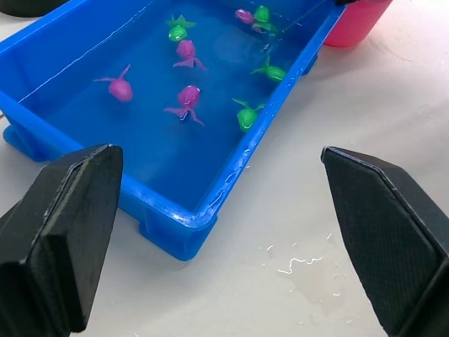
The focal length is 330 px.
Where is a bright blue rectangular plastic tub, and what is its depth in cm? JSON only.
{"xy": [30, 66], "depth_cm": 25.5}
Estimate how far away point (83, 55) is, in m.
0.30
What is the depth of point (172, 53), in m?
0.34
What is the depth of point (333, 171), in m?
0.09
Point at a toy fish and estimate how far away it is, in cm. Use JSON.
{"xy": [187, 98], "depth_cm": 29.1}
